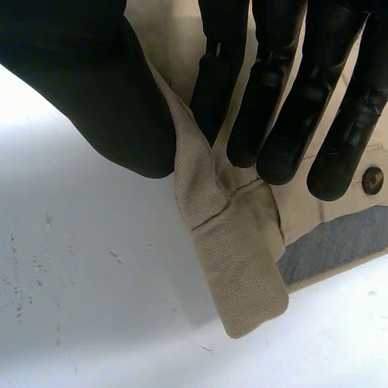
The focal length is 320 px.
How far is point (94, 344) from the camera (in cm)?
13.7
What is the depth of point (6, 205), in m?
0.133
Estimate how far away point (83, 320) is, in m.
0.136
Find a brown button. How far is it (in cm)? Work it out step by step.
Pixel: (372, 179)
Edges: (372, 166), (372, 194)
Span in pixels = 194 - 166 = 28 px
Physical span: about 1.9 cm
Depth = focal length * physical span / span in pixels = 320 * 1.9 / 28 = 21.7 cm
